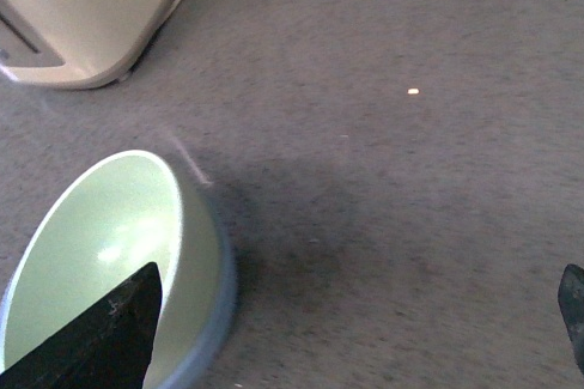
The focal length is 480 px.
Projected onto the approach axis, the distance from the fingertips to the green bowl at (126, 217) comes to 0.163 m.
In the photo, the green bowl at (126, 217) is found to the left of the gripper.
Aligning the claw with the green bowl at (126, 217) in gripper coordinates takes 0.123 m to the left and 0.103 m down.
